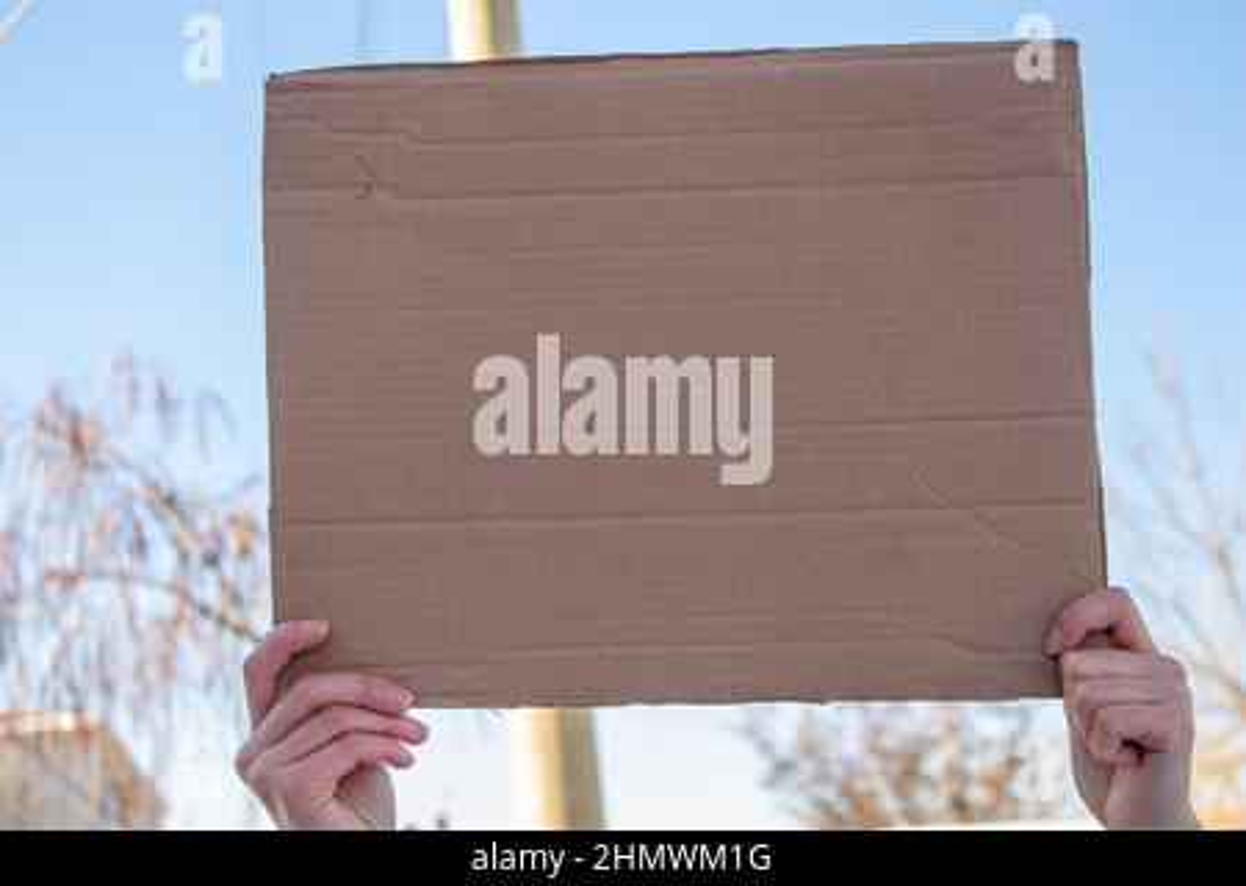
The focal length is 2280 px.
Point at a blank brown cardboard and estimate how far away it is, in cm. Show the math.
Location: (715, 267)
Endpoints: (275, 366), (1089, 375)
Apparent span = √((1089 − 275)² + (375 − 366)²) = 814 px
Real span ≈ 43.0 cm
Depth = focal length × real span ÷ apparent span = 2280 × 43.0 ÷ 814 = 120.4 cm
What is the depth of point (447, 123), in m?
1.23
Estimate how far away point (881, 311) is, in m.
1.20
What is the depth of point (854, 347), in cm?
120.1
